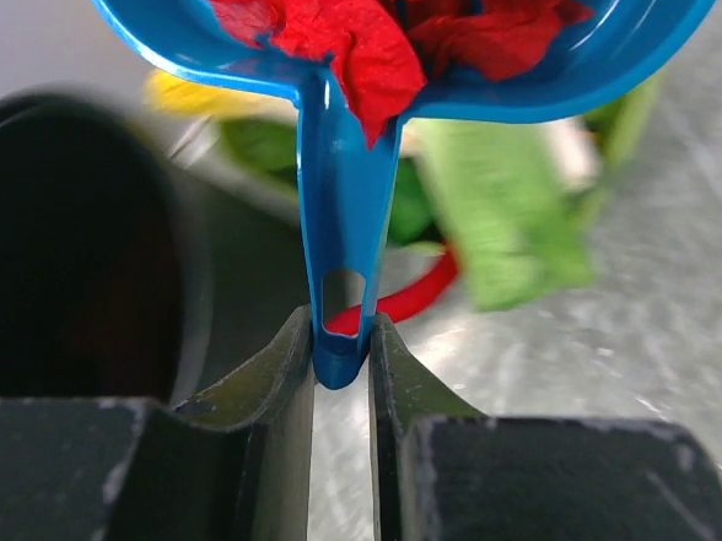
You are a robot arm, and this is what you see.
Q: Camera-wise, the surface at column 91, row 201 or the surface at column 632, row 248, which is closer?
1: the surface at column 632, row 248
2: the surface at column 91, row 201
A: 2
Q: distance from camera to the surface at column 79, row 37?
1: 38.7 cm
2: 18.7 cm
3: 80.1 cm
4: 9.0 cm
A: 1
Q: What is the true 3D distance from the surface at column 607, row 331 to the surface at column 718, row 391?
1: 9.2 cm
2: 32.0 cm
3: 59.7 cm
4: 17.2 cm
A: 1
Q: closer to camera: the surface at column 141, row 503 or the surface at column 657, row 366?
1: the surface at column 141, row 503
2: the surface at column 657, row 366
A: 1
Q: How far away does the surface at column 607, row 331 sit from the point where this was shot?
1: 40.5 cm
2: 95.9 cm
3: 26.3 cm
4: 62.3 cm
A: 1
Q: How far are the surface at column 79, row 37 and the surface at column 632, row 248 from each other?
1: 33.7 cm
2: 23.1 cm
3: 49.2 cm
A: 3
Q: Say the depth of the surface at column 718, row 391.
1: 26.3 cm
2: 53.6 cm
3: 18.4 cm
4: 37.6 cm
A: 4
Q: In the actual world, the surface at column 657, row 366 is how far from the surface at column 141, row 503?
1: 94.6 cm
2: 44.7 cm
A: 2
